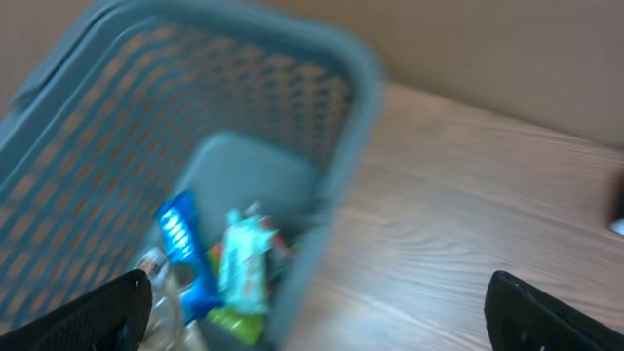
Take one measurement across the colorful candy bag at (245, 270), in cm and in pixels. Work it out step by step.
Actual span ≈ 12.5 cm
Edge pixels: (241, 312), (251, 217)
Apparent span = sqrt((251 - 241)^2 + (312 - 217)^2) = 96 px
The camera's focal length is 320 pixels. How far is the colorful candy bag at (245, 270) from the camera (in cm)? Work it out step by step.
Distance = focal length * actual span / apparent span = 320 * 12.5 / 96 = 41.7 cm
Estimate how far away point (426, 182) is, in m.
0.53
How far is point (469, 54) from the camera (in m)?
0.50
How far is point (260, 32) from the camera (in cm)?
30.8
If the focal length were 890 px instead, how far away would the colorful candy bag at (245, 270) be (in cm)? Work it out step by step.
Distance = focal length * actual span / apparent span = 890 * 12.5 / 96 = 115.9 cm
